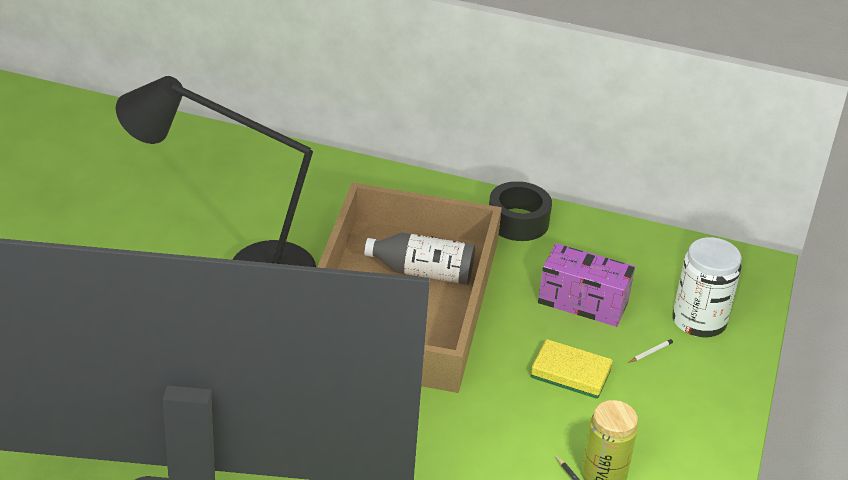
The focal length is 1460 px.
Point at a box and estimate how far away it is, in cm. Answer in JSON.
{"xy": [586, 284], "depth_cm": 232.2}
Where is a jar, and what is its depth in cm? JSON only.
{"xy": [610, 441], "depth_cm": 201.1}
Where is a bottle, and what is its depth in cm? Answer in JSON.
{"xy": [424, 256], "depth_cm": 236.9}
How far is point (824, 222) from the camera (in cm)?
374.8
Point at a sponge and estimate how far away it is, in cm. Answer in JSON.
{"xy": [571, 368], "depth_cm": 223.2}
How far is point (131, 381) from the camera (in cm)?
179.5
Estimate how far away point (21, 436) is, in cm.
187.2
